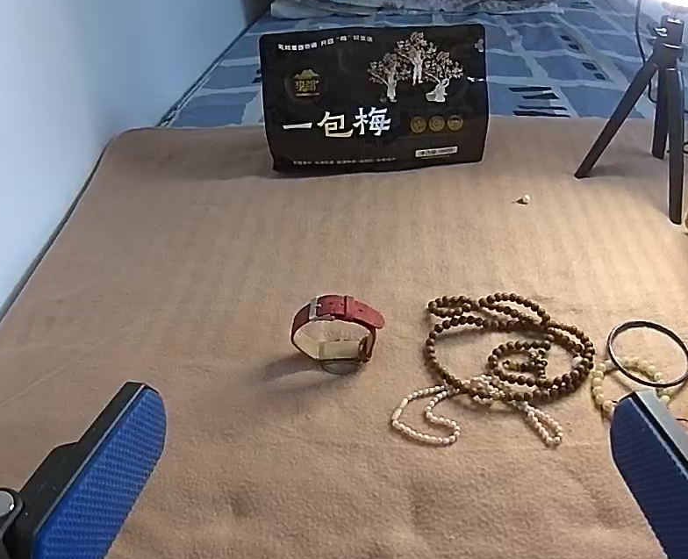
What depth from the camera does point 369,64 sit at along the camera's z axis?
511 mm

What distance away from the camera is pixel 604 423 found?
316 mm

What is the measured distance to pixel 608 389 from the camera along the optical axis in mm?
335

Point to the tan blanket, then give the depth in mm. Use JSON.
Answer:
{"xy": [222, 545], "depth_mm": 284}

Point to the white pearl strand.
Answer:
[433,418]

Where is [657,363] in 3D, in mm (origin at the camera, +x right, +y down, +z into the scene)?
(227, 66, 343)

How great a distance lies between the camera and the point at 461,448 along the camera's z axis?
12.54 inches

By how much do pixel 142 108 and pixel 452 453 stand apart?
0.649m

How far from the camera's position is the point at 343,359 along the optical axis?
0.377 metres

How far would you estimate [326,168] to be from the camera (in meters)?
0.574

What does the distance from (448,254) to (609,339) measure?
156mm

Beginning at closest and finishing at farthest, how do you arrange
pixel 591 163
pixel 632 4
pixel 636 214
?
1. pixel 636 214
2. pixel 591 163
3. pixel 632 4

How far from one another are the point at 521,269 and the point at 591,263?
0.066m

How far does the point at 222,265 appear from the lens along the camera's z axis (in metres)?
0.468

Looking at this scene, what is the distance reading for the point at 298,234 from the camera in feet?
1.622

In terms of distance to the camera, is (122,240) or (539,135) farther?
(539,135)

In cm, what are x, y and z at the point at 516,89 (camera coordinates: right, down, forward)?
(25.7, -28.4, 74.3)

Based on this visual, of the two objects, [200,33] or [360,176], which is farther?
[200,33]

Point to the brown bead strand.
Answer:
(507, 347)

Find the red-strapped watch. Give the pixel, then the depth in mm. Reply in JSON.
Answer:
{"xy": [338, 332], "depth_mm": 353}

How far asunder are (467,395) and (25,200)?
460 mm
